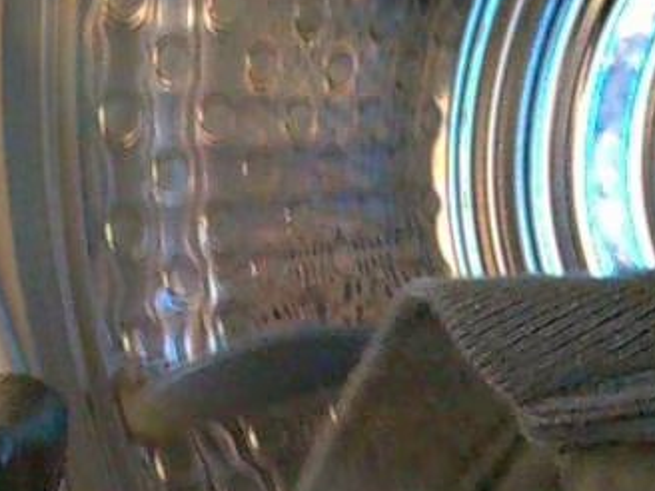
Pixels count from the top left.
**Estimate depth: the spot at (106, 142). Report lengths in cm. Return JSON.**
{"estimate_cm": 35.2}

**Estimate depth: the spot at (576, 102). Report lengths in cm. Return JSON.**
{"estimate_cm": 59.6}

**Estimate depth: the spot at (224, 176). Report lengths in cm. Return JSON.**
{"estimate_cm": 44.4}

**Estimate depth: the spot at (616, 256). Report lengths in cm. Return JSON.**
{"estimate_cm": 59.9}

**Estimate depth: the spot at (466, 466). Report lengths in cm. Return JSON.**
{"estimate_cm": 11.5}

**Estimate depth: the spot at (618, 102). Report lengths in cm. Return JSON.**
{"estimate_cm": 59.4}

